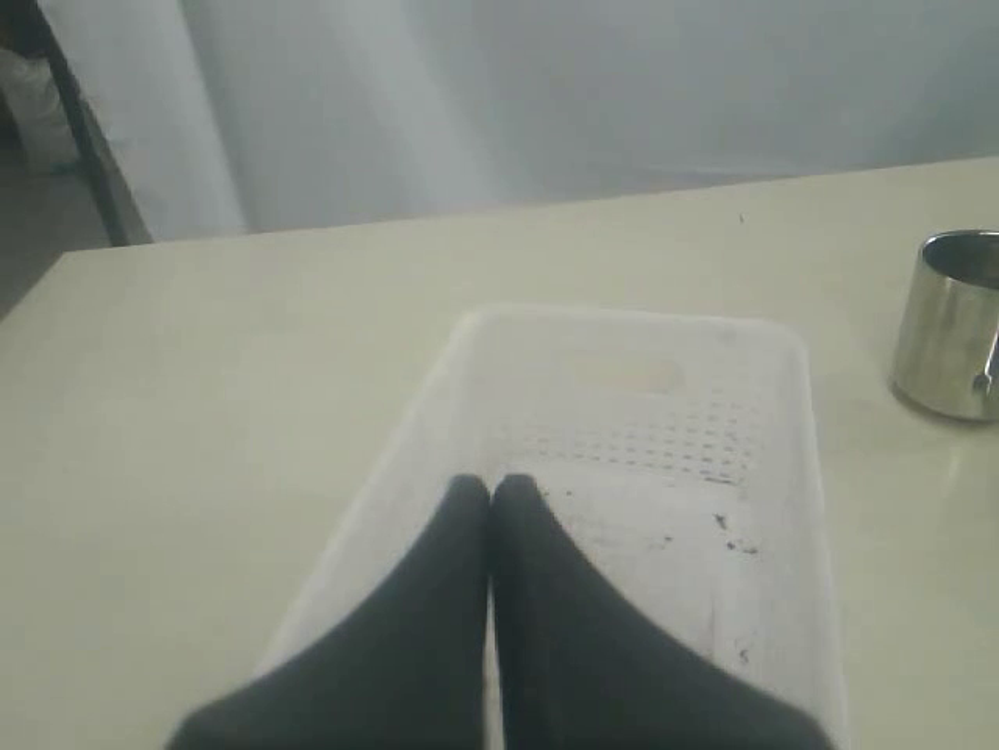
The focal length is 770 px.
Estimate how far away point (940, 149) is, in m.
0.805
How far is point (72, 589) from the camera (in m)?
0.350
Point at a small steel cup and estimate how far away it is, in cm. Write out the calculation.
Position in the image: (948, 339)
Endpoints: (945, 233), (945, 414)
Size in pixels = 414 - 233 = 181 px
Real size ≈ 9.4 cm
Distance = focal length * real size / size in pixels = 770 * 9.4 / 181 = 40.0 cm
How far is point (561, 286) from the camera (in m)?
0.563
